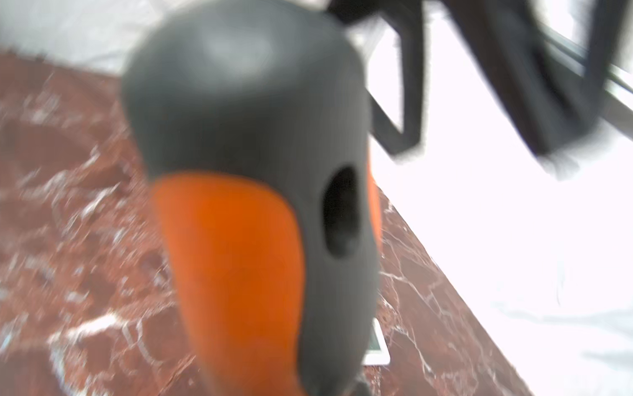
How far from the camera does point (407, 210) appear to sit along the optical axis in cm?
71.4

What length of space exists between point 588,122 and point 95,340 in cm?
31.6

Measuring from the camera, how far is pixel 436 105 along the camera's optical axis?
26.27 inches

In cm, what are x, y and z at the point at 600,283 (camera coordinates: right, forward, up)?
(45.9, 48.9, -13.0)

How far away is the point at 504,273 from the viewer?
0.579 metres

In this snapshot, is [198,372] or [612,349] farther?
[612,349]

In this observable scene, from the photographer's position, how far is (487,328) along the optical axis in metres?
0.595

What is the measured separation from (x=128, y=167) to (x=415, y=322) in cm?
46.9

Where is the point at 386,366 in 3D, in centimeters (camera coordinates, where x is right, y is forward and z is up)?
(9.0, 37.3, -20.5)

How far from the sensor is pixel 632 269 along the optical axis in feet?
1.530

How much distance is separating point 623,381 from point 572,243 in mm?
202

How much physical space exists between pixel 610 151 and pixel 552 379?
1.232 ft

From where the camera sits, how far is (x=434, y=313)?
1.652 ft

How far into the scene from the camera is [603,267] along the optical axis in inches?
19.18

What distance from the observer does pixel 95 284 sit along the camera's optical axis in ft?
0.812

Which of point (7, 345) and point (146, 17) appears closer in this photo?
point (7, 345)

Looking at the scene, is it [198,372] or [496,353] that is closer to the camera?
[198,372]
